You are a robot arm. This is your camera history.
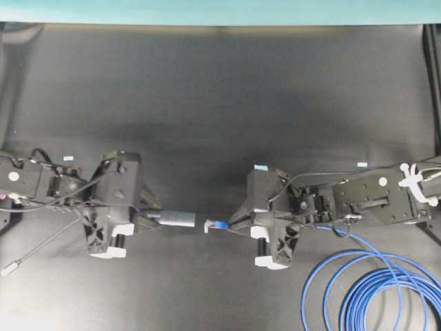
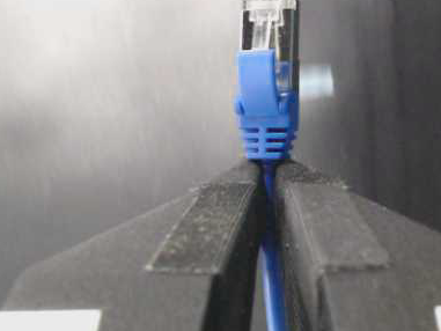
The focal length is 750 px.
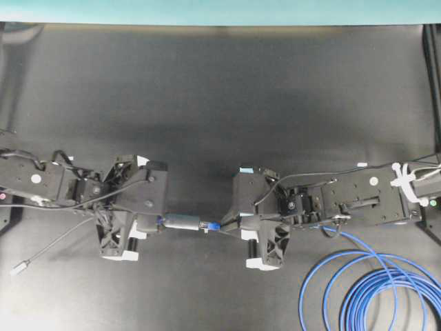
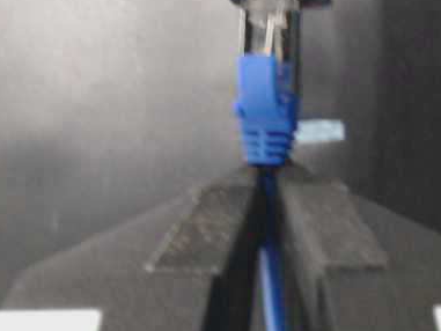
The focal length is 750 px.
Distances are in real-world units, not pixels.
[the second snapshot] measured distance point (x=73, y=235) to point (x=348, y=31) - 99 millimeters
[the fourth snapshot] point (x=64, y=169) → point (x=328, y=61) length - 88 millimeters
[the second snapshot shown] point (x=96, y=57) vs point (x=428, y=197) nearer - point (x=428, y=197)
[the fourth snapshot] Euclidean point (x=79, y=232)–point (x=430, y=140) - 109 millimeters
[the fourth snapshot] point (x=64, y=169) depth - 237 millimeters
